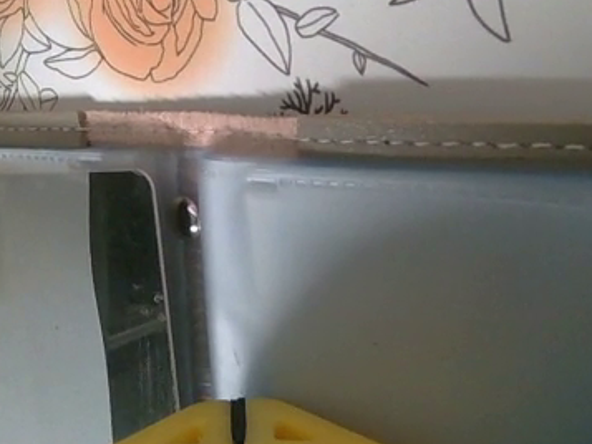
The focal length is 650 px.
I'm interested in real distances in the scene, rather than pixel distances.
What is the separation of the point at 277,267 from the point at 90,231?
3.7 cm

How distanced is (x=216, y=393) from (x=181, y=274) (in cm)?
2.0

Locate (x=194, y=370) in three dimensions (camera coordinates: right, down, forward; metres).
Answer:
(-0.016, 0.024, 0.104)

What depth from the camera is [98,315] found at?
0.111 metres

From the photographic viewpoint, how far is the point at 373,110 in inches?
3.26

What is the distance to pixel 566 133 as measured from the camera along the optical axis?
0.240ft

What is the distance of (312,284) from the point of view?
8.8cm

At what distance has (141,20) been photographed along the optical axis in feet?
0.316

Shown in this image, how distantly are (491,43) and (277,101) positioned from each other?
0.029 meters

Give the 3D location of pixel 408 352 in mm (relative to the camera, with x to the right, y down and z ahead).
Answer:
(14, 16, 84)

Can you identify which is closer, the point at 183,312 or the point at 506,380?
the point at 506,380

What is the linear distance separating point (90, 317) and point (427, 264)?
0.062 m

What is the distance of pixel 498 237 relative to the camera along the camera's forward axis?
7.6 centimetres

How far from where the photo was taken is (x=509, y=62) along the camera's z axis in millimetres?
74

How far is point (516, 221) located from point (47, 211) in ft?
0.257

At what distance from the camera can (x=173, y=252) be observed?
100 mm

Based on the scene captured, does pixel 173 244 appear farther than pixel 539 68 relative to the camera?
Yes

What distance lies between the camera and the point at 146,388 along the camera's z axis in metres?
0.110

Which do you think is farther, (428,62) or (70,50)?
(70,50)

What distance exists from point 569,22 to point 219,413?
6.2 centimetres

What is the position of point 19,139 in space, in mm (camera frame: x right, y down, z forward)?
(-51, -15, 114)
